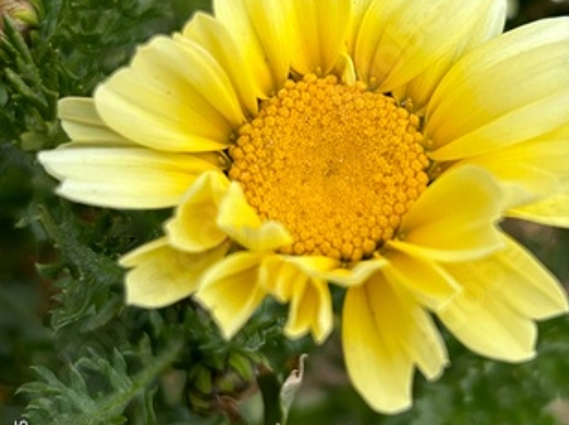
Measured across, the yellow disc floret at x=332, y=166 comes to 2.0cm.
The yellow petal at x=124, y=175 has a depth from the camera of 17.7cm.
